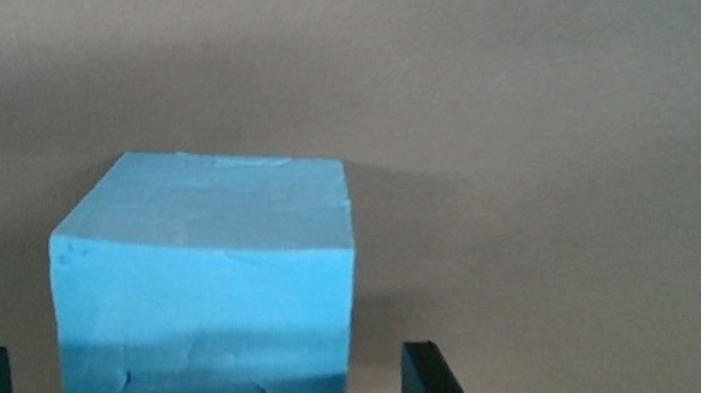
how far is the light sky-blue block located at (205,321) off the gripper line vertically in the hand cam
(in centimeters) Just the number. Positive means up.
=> 2.5
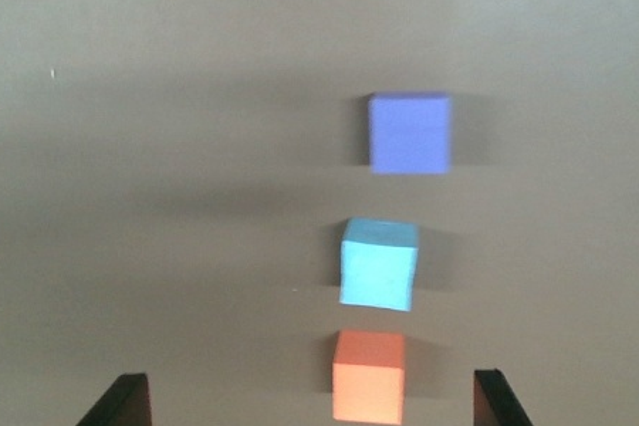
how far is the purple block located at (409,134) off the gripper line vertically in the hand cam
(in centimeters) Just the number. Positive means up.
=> 6.4
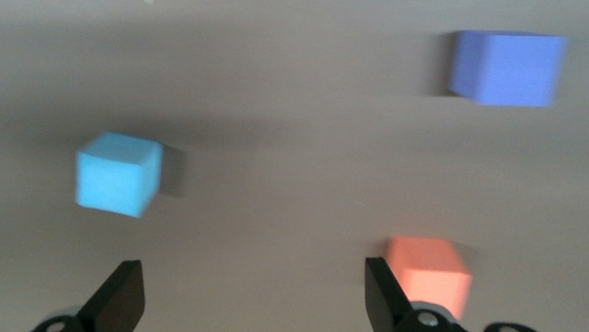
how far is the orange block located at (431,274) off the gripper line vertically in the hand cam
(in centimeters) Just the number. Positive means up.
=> -12.0
